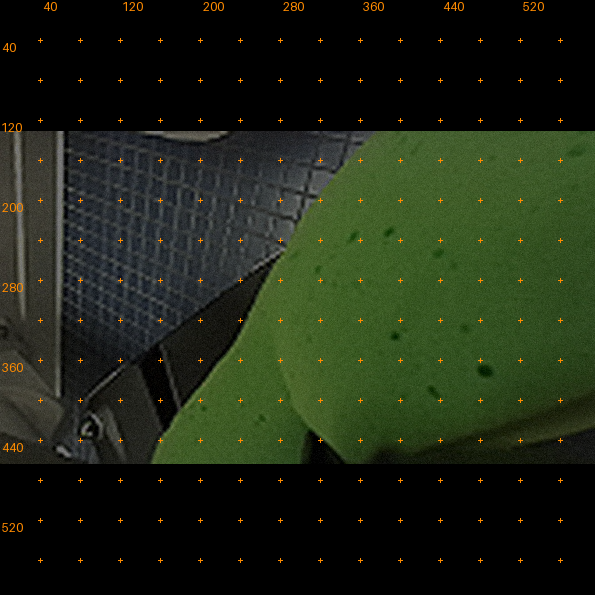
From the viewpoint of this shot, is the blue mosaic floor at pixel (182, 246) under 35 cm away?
No.

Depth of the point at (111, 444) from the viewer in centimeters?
53.2 cm.

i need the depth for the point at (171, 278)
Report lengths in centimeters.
79.3 cm.

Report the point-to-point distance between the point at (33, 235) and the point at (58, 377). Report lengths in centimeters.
55.2 cm.

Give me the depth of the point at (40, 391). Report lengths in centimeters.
83.6 cm.

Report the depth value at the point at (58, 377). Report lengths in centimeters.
116.5 cm.

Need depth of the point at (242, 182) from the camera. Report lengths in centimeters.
64.8 cm.

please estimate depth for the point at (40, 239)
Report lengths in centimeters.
94.6 cm.

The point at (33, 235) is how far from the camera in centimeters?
92.8 cm.

